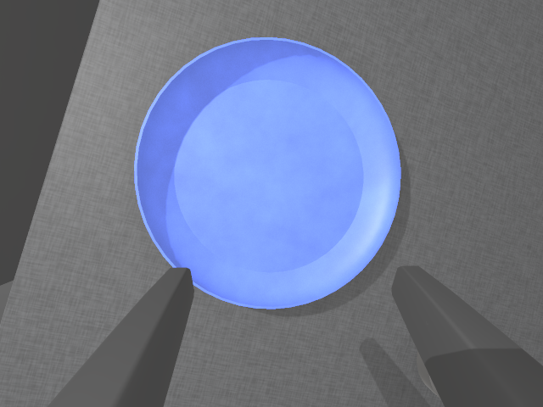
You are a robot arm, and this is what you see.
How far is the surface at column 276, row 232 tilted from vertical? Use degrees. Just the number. 90
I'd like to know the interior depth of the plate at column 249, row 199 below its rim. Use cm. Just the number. 2.2
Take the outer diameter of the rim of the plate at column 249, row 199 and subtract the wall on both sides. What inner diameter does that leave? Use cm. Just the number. 22.6
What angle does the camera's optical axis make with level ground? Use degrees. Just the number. 80
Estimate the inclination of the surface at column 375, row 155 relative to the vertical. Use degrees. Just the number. 57
